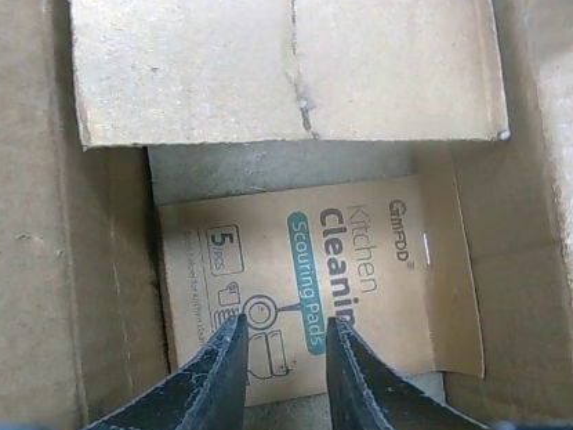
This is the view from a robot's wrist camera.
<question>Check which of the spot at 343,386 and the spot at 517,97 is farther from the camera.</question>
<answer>The spot at 517,97</answer>
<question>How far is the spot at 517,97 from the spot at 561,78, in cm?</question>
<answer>1.1 cm</answer>
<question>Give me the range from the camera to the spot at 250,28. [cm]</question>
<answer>12.8 cm</answer>
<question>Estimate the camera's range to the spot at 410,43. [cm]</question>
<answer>13.5 cm</answer>
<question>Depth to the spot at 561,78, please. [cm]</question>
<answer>13.1 cm</answer>
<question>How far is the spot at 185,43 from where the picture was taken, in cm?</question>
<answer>12.4 cm</answer>
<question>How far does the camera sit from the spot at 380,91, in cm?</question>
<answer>13.2 cm</answer>
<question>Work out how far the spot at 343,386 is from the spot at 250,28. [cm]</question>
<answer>8.3 cm</answer>
